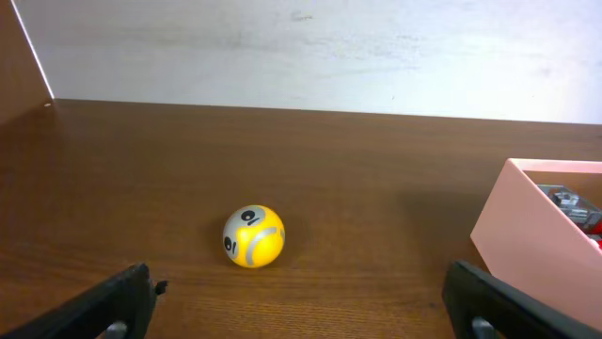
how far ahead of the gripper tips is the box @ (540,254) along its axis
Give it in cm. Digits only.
11.4
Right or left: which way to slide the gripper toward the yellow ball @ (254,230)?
left
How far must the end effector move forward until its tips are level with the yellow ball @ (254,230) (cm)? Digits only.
14.7
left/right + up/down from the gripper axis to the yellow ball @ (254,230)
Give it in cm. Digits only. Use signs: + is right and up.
(-4.2, -9.3)
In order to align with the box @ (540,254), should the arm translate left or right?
right
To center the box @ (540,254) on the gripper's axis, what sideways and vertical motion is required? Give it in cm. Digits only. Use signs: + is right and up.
(18.7, -9.2)
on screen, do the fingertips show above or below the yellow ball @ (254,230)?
below
